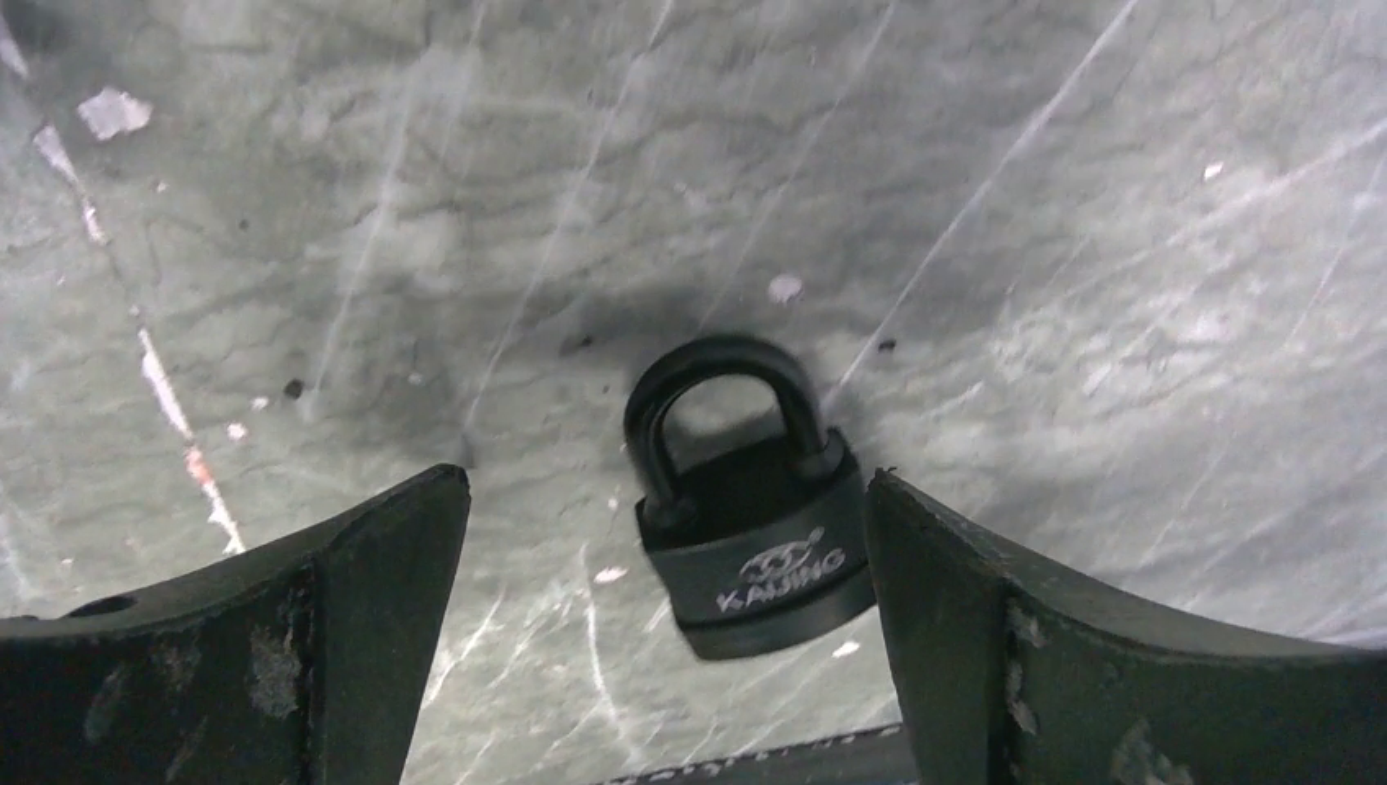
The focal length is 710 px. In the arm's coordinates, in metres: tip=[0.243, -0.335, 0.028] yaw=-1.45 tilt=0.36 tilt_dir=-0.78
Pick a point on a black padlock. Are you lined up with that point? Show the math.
Black padlock: pixel (753, 556)
Going straight down, the gripper lands at: (654, 456)
Error right in the image ≈ 0.019 m
Error up in the image ≈ -0.021 m
Image right, in the arm's axes = (cos(yaw), sin(yaw)) = (cos(-1.45), sin(-1.45)) = (0.121, -0.993)
Image up, in the arm's axes = (-sin(yaw), cos(yaw)) = (0.993, 0.121)
Move = error right · image right + error up · image up = 0.019 · (0.121, -0.993) + (-0.021) · (0.993, 0.121) = (-0.019, -0.021) m
Target = tip + move = (0.243, -0.335) + (-0.019, -0.021) = (0.224, -0.356) m
Length of the move = √((-0.019)² + (-0.021)²) = 0.028 m
Lined up (within 0.02 m)? 0.028 ≥ 0.02, so no
